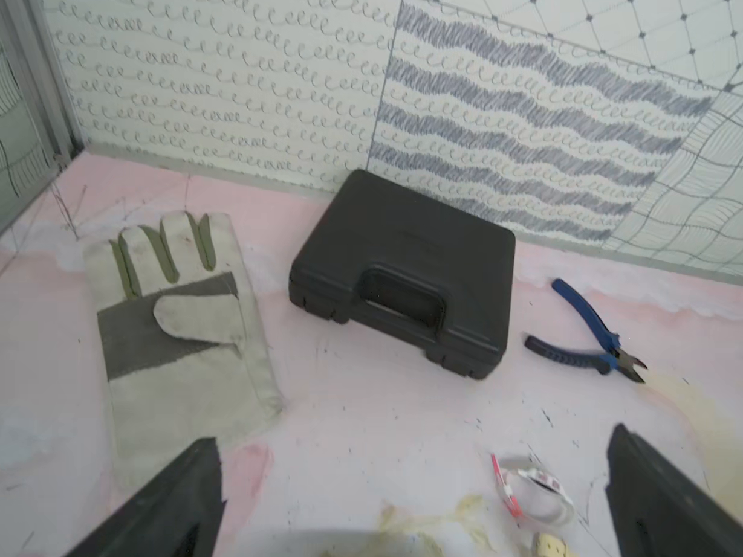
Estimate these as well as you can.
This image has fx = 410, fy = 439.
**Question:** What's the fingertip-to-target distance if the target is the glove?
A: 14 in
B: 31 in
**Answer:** A

